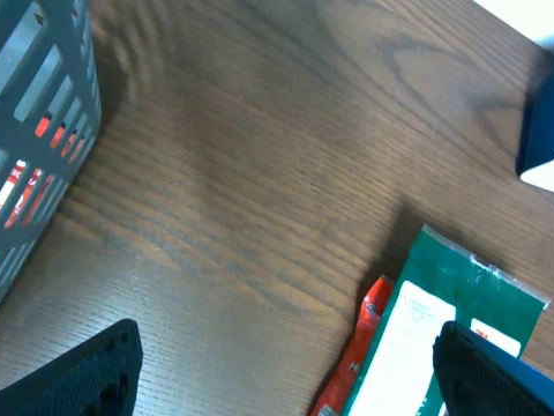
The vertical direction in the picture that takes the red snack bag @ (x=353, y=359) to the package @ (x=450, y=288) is up.
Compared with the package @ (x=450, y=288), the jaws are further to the left in the image.
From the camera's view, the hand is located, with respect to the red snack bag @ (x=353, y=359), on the left.
